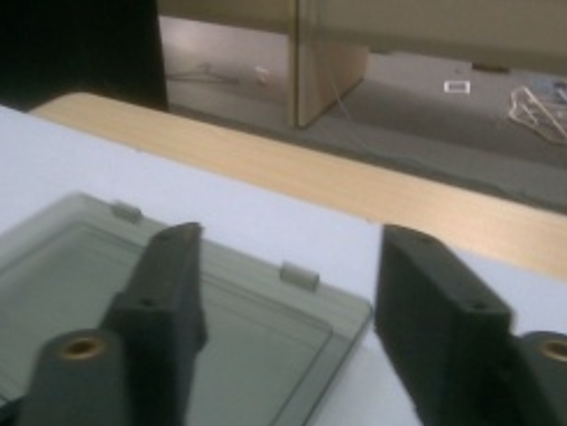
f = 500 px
(1) Depth to point (8, 417), please.
a) 0.032m b) 0.061m
Solution: b
(2) Taking 1.2m as the threshold, is point (315, 147) beyond it from the camera?
a) Yes b) No
Solution: a
(3) Which object has the greater depth, point (510, 422) or point (72, 153)?
a) point (510, 422) b) point (72, 153)
Solution: b
(4) Could you estimate how far point (102, 193) is from the camera?
a) 0.244m b) 0.747m c) 0.515m d) 0.355m
Solution: d
(5) Given 0.53m, is point (281, 288) nearer the camera than that?
a) No b) Yes
Solution: b
(6) Find out if point (202, 103) is farther than 3.1m from the camera
a) Yes b) No
Solution: b
(7) how far apart point (72, 153) and point (102, 193)
a) 0.039m b) 0.069m c) 0.022m d) 0.013m
Solution: b
